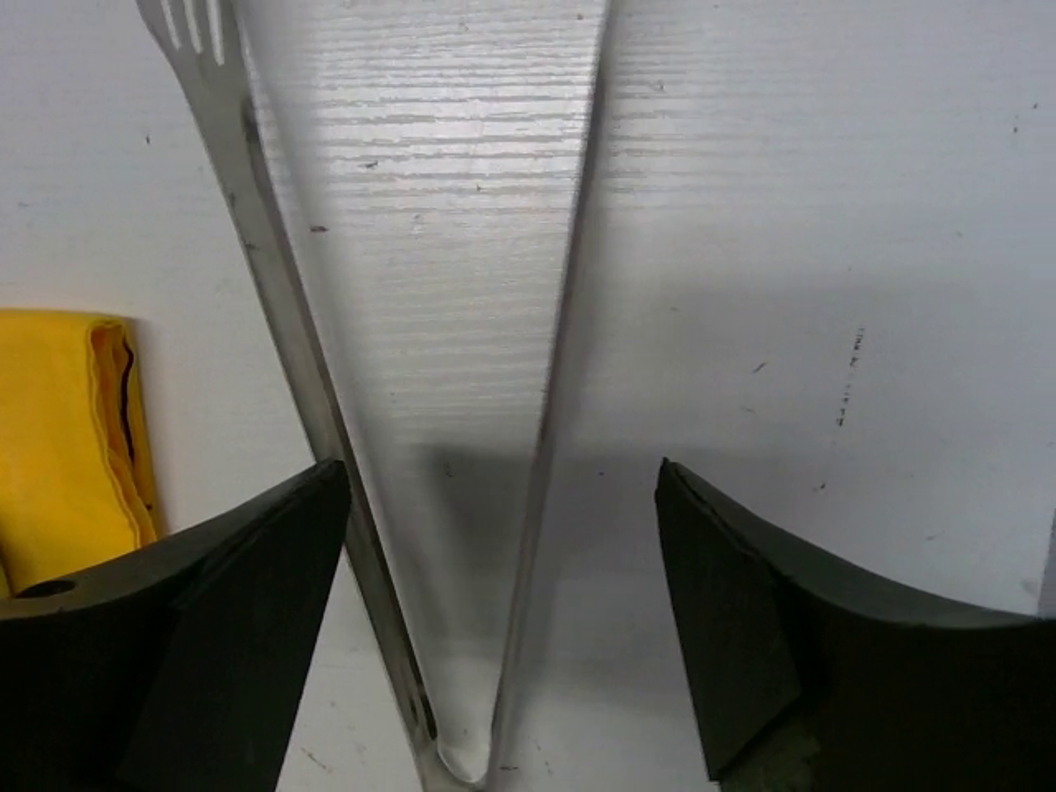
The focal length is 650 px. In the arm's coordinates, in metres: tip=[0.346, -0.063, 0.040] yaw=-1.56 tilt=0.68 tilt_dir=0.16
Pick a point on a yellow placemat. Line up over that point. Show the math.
Yellow placemat: pixel (78, 507)
Where the gripper would land: (517, 445)
Offset right in the image ≈ -0.128 m
Offset up in the image ≈ -0.023 m
Image right, in the arm's axes = (cos(yaw), sin(yaw)) = (cos(-1.56), sin(-1.56)) = (0.011, -1.000)
Image up, in the arm's axes = (-sin(yaw), cos(yaw)) = (1.000, 0.011)
Move = offset right × image right + offset up × image up = -0.128 × (0.011, -1.000) + (-0.023) × (1.000, 0.011) = (-0.024, 0.128) m
Goal = tip + move = (0.346, -0.063) + (-0.024, 0.128) = (0.322, 0.065) m
Length of the move = √((-0.024)² + 0.128²) = 0.130 m
Lined up already (within 0.02 m)? 0.130 ≥ 0.02, so no
